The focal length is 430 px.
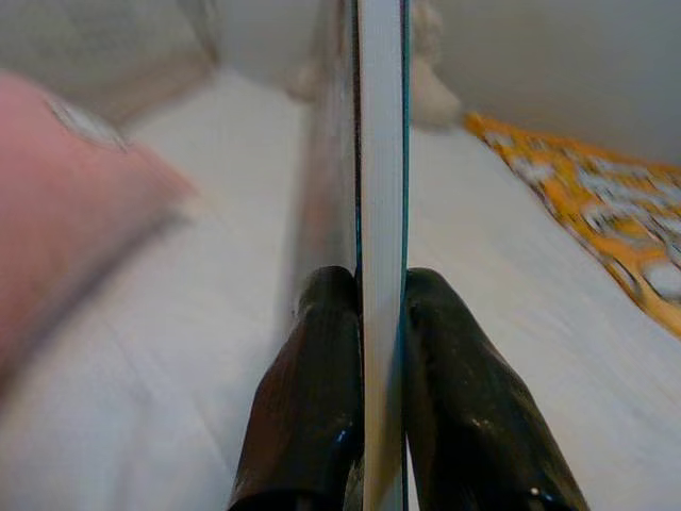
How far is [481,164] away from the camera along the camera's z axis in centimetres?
100.3

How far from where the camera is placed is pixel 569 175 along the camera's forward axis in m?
1.04

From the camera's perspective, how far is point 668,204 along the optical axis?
1027 mm

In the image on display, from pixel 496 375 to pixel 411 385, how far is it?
0.046ft

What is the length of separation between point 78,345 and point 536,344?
42.6 cm

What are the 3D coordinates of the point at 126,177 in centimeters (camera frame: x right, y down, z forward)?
(-17.9, -6.3, 36.3)

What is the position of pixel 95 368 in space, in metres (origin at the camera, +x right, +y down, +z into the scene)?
(-0.172, 0.083, 0.305)

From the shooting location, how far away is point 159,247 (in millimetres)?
435

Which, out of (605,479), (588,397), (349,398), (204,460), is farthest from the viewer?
(588,397)

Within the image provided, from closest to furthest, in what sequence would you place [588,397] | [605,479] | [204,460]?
[204,460] < [605,479] < [588,397]

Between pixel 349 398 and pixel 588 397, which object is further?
pixel 588 397

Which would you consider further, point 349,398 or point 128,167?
point 128,167

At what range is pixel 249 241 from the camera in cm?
49.0

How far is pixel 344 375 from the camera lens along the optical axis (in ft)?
0.21

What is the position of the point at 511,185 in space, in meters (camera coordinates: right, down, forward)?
(0.365, -0.139, 0.911)

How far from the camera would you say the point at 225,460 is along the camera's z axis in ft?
0.93

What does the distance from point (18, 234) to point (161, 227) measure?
201 millimetres

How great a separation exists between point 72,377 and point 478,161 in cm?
93.9

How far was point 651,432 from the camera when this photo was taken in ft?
1.27

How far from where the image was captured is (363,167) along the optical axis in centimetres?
7.9

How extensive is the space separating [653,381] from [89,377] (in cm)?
52.3

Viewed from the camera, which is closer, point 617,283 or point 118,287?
point 118,287

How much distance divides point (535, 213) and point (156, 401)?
73.4 centimetres
